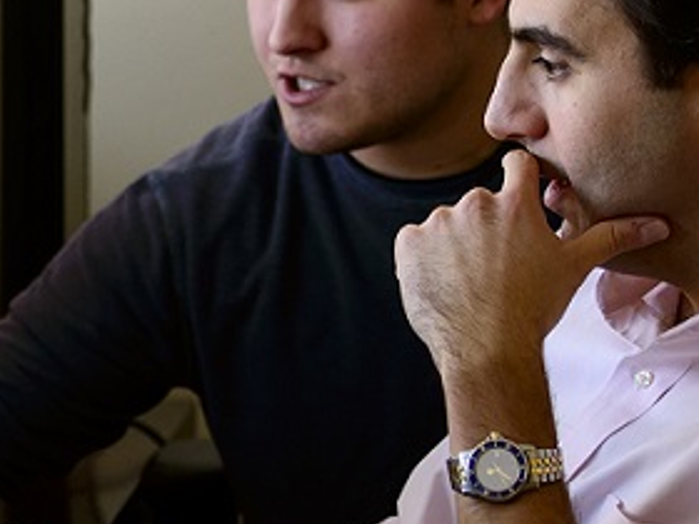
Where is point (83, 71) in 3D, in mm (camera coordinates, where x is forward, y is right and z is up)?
(2299, -238, 171)

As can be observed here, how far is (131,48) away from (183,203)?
428 millimetres

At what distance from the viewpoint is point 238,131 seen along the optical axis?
215cm

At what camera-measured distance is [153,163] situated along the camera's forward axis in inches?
98.9

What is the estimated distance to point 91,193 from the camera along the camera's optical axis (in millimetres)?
2529

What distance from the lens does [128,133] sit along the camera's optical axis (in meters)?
2.50

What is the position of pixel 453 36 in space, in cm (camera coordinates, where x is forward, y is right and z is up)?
(205, 8, 18)

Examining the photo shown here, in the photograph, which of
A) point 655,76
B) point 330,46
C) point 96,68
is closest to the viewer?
point 655,76

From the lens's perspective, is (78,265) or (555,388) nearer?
(555,388)

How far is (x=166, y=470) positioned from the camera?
217 centimetres

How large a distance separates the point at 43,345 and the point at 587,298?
50 centimetres

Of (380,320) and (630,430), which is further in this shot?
(380,320)

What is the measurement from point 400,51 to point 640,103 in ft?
1.68

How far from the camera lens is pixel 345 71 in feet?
6.61

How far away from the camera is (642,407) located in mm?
1636

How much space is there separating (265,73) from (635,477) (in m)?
0.74

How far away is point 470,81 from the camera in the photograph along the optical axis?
2066 mm

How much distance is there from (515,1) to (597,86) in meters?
0.09

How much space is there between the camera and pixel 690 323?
158 cm

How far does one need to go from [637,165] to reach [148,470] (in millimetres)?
747

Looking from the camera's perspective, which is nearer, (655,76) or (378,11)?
(655,76)

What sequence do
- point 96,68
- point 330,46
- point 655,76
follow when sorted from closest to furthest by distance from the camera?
point 655,76
point 330,46
point 96,68

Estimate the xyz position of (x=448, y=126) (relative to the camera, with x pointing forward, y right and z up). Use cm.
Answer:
(207, 8, 11)
